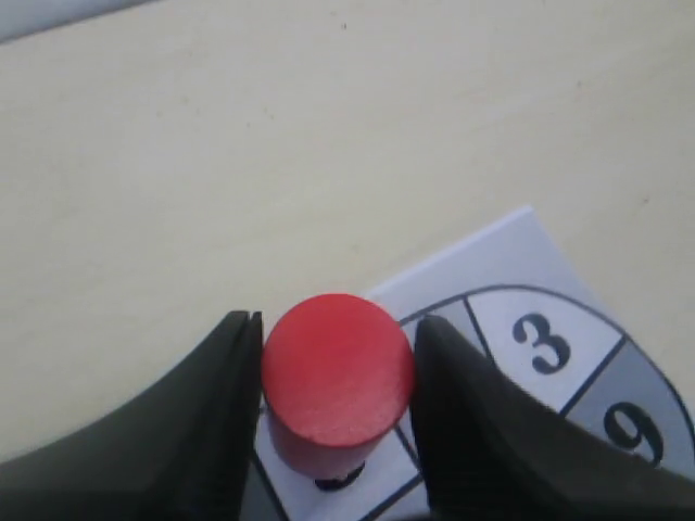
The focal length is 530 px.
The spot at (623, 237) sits 9.3in from the camera.
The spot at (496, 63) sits 11.6in from the camera.
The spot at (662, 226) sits 9.5in from the camera.
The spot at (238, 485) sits 3.9in from the camera.
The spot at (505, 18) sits 12.5in from the camera.
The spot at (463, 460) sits 3.2in from the camera.
